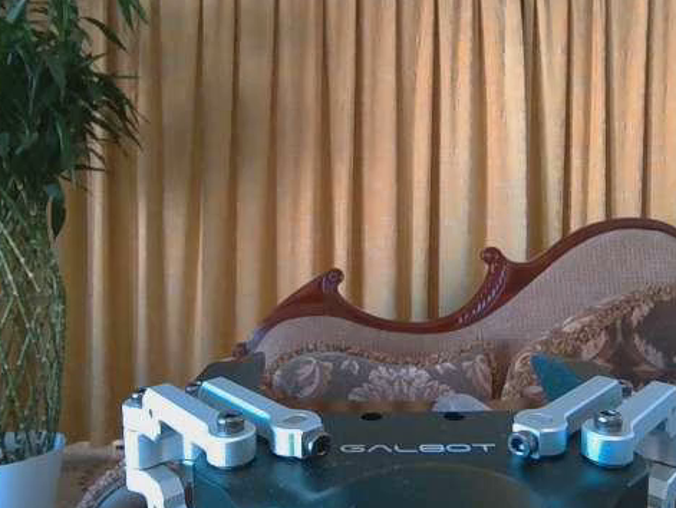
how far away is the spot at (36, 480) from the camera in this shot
~1.84 metres.
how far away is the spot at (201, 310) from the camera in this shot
~2.57 metres.
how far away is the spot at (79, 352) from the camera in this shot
~2.55 metres.
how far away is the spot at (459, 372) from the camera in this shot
~1.74 metres.
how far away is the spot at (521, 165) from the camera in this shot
~2.43 metres.
